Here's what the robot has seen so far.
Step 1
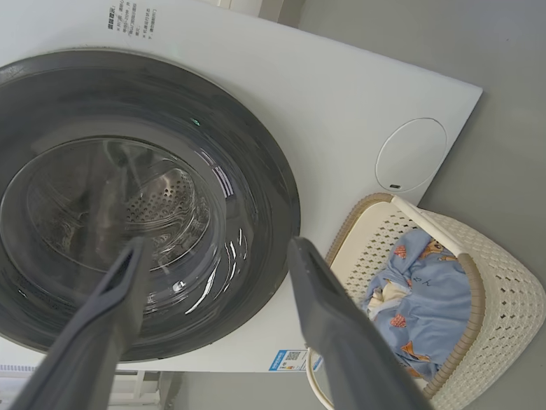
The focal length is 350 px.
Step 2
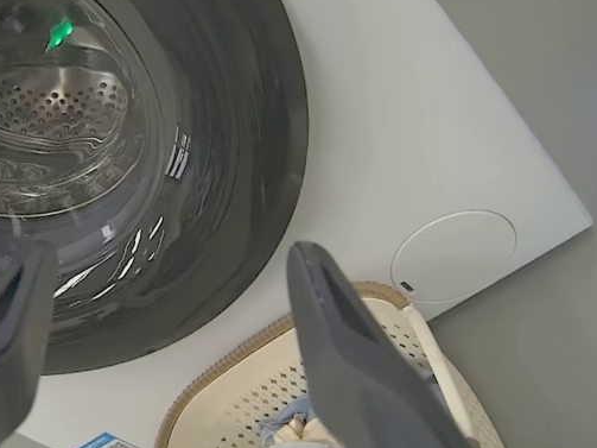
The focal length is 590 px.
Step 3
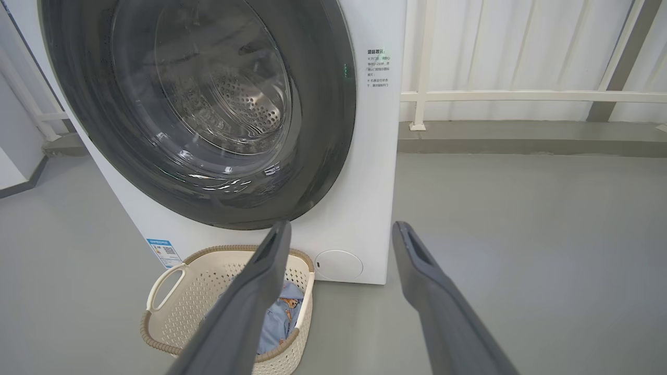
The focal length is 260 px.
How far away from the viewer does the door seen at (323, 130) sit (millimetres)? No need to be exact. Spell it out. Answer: Three hundred fifty-three millimetres
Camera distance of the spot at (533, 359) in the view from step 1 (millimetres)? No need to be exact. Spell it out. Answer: Four hundred twenty-four millimetres
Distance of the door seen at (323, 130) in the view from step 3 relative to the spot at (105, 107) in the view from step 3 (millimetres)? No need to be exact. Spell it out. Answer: Three hundred fifty-nine millimetres
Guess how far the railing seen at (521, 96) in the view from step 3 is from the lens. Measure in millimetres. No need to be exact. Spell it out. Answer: One thousand sixty-eight millimetres
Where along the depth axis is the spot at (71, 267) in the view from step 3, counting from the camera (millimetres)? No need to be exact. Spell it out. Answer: Seven hundred nine millimetres
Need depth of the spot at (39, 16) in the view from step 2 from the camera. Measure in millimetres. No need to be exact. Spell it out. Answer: Three hundred seventy-seven millimetres
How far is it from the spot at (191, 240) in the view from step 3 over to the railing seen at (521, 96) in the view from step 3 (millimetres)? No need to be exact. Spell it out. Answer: One thousand three hundred seventeen millimetres
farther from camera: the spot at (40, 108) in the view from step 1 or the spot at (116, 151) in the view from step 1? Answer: The spot at (116, 151) in the view from step 1
